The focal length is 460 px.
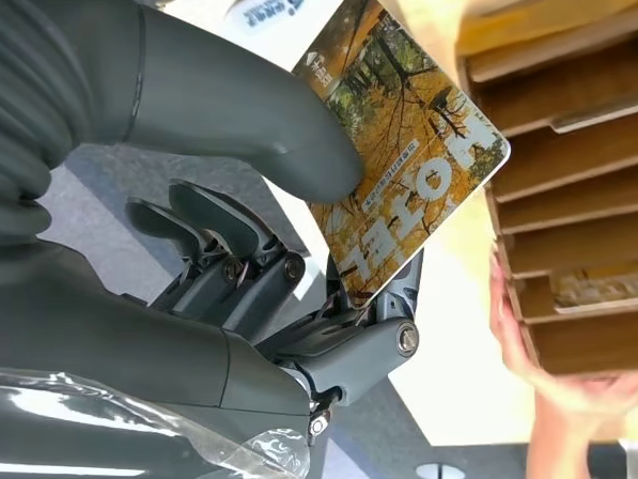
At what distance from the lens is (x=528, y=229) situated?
227mm

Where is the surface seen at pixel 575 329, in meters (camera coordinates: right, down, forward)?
(0.140, 0.049, 0.238)

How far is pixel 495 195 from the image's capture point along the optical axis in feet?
0.74

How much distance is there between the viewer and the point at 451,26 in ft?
0.87

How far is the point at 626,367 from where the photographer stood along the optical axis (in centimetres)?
21.7

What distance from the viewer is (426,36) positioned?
0.27 meters

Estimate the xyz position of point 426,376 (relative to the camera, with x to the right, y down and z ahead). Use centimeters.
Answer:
(12.4, 15.8, 51.5)

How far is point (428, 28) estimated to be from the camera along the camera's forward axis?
0.27 meters

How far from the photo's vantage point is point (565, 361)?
23.4cm

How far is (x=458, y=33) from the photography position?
0.867ft
